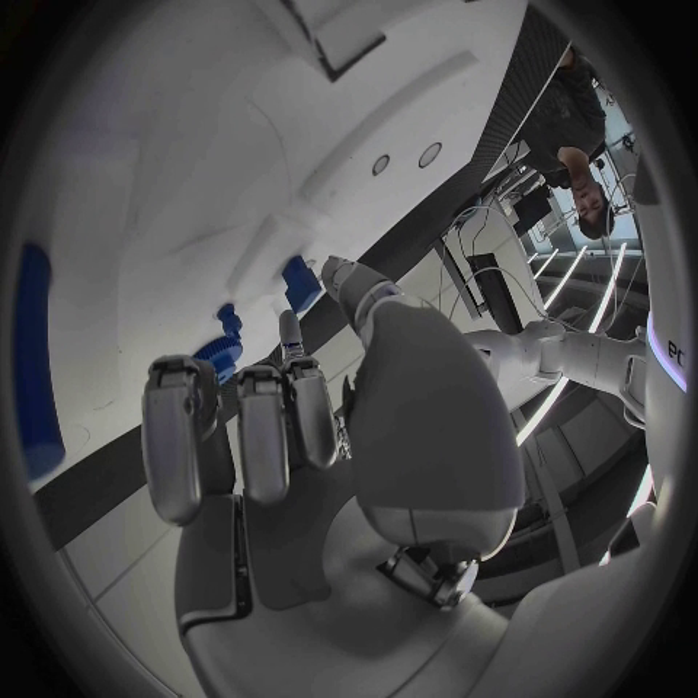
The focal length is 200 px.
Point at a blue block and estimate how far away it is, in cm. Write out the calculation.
Location: (301, 282)
Edge pixels: (286, 265), (310, 303)
Size in pixels = √((310 − 286)² + (303 − 265)²) = 45 px
Physical size ≈ 3.0 cm
Depth = focal length × physical size / size in pixels = 200 × 3.0 / 45 = 13.3 cm
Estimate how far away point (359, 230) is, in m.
0.169
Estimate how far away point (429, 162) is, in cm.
12.1
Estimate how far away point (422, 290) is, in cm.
132.2
